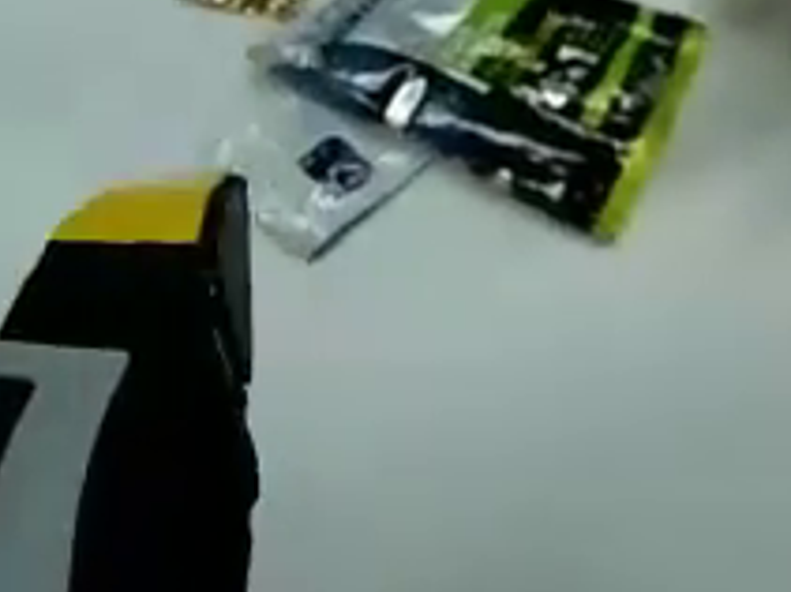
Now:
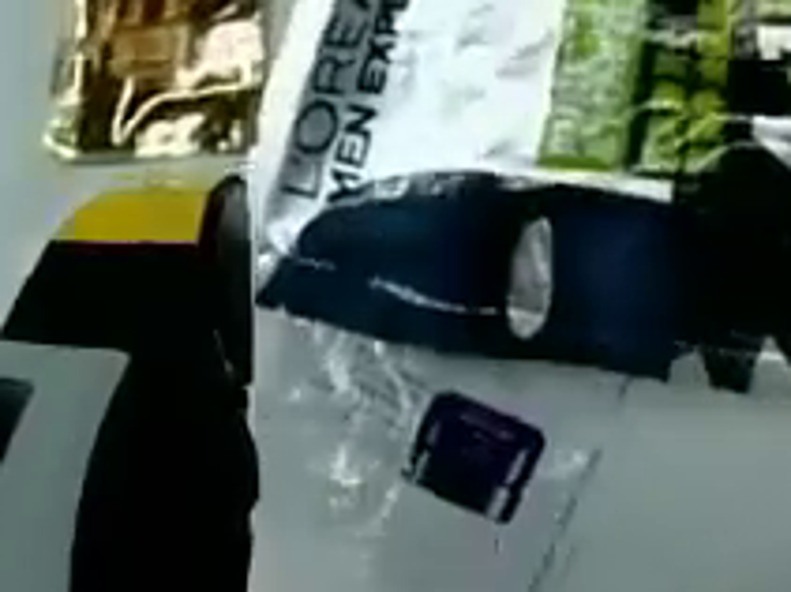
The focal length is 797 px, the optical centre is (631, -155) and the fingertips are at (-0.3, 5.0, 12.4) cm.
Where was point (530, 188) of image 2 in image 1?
[420, 65]
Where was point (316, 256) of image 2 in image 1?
[302, 62]
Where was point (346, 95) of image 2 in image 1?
[350, 8]
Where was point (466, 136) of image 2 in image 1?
[399, 39]
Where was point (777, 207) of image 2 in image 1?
[532, 114]
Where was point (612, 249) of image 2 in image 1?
[446, 101]
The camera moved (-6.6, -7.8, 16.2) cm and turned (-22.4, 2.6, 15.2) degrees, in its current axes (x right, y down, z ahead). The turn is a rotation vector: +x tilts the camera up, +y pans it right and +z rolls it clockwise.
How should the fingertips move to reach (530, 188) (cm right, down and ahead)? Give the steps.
Same point in image 1: (420, 65)
Lens distortion: large, but it mostly cancels out here
Corrected for the turn = (420, 65) rotated by (22.4, -2.6, -15.2) degrees = (413, -197)
Disparity in y = -197 - 188 = -385 px
Pixels from centre = -197 - (-155) = -42 px
Depth = (focal length × move down - pixels from centre × move ahead) / disparity = (797 × (-7.8) - (-42) × 16.2) / (-385) = (-6216.6 - (-680.4)) / (-385) = -5536.2 / (-385) = 14.4 cm
Right of the camera ≈ -2.0 cm
Down from the camera ≈ 6.7 cm
From the fingertips = (right, down, depth) - fingertips = (-2.0, 6.7, 14.4) - (-0.3, 5.0, 12.4) = (-1.7, 1.7, 2.0) cm
Between the fingers? no
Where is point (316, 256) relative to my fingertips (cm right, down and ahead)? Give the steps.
Same point in image 1: (302, 62)
Lens distortion: large, but it mostly cancels out here
Corrected for the turn = (302, 62) rotated by (22.4, -2.6, -15.2) degrees = (302, -170)
Disparity in y = -170 - 256 = -426 px
Pixels from centre = -170 - (-155) = -15 px
Depth = (focal length × move down - pixels from centre × move ahead) / disparity = (797 × (-7.8) - (-15) × 16.2) / (-426) = (-6216.6 - (-243)) / (-426) = -5973.6 / (-426) = 14.0 cm
Right of the camera ≈ -6.6 cm
Down from the camera ≈ 8.5 cm
From the fingertips = (right, down, depth) - fingertips = (-6.6, 8.5, 14.0) - (-0.3, 5.0, 12.4) = (-6.3, 3.5, 1.6) cm
Between the fingers? no
